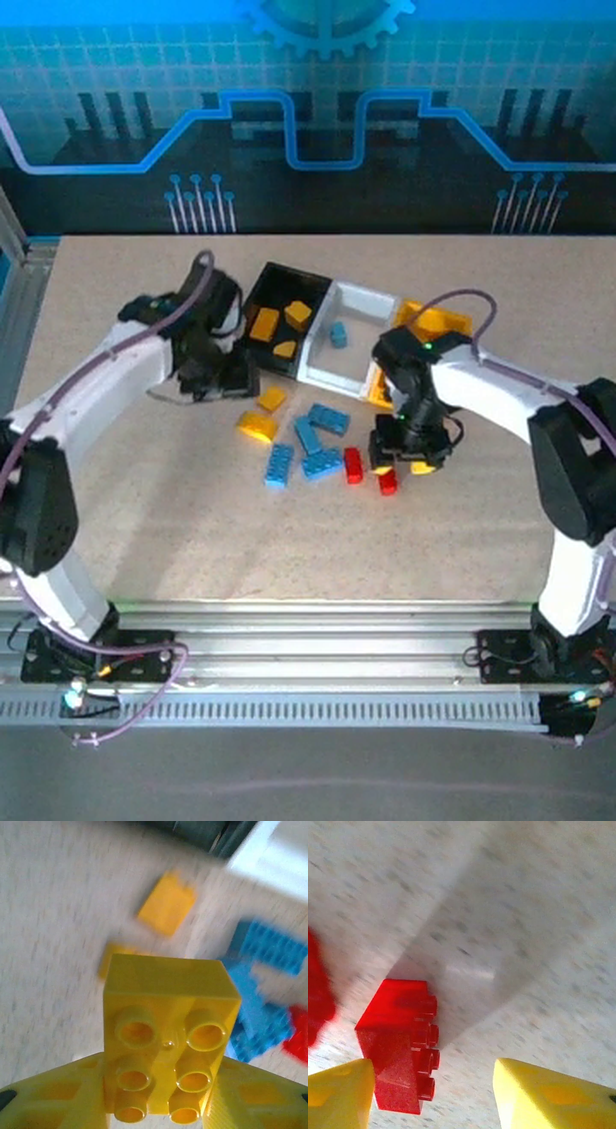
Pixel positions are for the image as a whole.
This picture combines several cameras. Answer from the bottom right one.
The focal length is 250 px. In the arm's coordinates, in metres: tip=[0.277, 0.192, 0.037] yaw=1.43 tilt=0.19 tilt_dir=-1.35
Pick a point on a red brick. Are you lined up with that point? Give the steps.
Red brick: pixel (400, 1046)
Spot straight below the gripper: (440, 1036)
Error right in the image ≈ -0.012 m
Error up in the image ≈ 0.013 m, after correcting for the viewing angle (in raw pixels, the point is below the landing spot)
Image right, in the arm's axes = (cos(yaw), sin(yaw)) = (cos(1.43), sin(1.43)) = (0.140, 0.990)
Image up, in the arm's axes = (-sin(yaw), cos(yaw)) = (-0.990, 0.140)
Move = error right × image right + error up × image up = -0.012 × (0.140, 0.990) + 0.013 × (-0.990, 0.140) = (-0.015, -0.010) m
New position = tip + move = (0.277, 0.192) + (-0.015, -0.010) = (0.262, 0.182) m
Distance to move = √((-0.015)² + (-0.010)²) = 0.018 m
Lined up (within 0.02 m)? 0.018 < 0.02, so yes
